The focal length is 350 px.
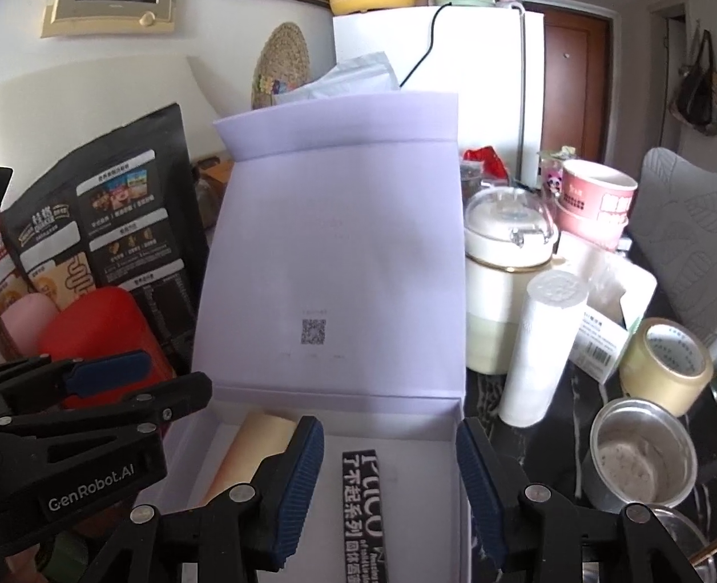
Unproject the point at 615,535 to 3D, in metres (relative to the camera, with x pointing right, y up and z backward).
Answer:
(0.057, -0.053, -0.048)

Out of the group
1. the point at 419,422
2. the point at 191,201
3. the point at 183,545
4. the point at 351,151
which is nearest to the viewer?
the point at 183,545

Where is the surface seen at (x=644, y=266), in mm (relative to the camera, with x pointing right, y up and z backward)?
(497, 61, -467)

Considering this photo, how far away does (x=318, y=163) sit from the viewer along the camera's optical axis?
31.0 centimetres

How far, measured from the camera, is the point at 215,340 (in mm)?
275

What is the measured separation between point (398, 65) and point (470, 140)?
253 mm

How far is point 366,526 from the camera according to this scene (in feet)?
0.624

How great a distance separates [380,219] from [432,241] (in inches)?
1.79

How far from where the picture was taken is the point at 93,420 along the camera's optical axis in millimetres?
91

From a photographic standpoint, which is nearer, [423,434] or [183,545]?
[183,545]

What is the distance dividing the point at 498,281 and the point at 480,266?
18 mm

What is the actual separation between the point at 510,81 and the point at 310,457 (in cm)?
86.3

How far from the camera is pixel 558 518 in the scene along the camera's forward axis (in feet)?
0.183

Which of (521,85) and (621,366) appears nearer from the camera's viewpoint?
(621,366)

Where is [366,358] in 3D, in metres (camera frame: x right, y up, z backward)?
(0.006, -0.048, -0.246)

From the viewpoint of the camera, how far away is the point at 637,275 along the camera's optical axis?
243 millimetres

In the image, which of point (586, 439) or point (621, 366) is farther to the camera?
point (621, 366)

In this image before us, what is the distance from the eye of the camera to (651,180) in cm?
49.6

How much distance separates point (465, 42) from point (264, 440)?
0.848 m

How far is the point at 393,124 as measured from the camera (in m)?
0.286

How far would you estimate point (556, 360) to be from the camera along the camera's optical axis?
0.218 meters

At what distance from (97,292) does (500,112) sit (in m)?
0.836

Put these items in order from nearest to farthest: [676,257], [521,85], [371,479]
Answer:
[371,479]
[676,257]
[521,85]
